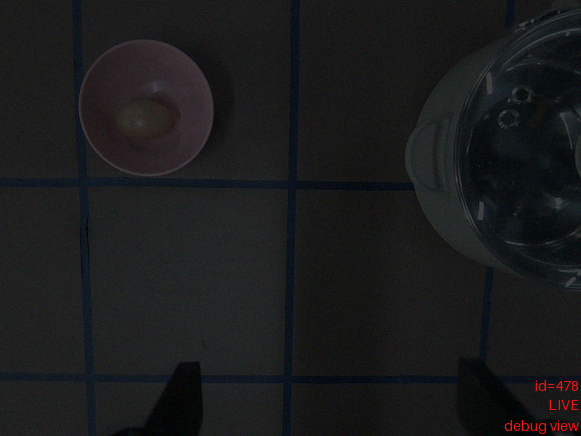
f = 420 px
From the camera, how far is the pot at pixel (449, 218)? The pot at pixel (449, 218) is at a depth of 15.5 inches.
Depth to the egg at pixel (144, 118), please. In camera coordinates, the egg at pixel (144, 118) has a depth of 17.3 inches.
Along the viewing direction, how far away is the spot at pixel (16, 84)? The photo places the spot at pixel (16, 84) at a depth of 18.5 inches.
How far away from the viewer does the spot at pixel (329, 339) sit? The z-distance from the camera to the spot at pixel (329, 339) is 20.1 inches.
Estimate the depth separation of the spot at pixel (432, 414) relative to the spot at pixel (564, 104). Compared with the spot at pixel (564, 104), the spot at pixel (432, 414) is farther from the lens by 4.2 inches.
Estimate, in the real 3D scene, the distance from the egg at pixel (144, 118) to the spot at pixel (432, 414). The real-world distance between the egg at pixel (144, 118) and the spot at pixel (432, 414) is approximately 19.2 inches.
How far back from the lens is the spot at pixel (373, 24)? In camera coordinates, the spot at pixel (373, 24) has a depth of 18.5 inches.
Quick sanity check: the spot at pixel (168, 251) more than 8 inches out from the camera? yes
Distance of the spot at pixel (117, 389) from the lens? The spot at pixel (117, 389) has a depth from the camera of 20.1 inches.
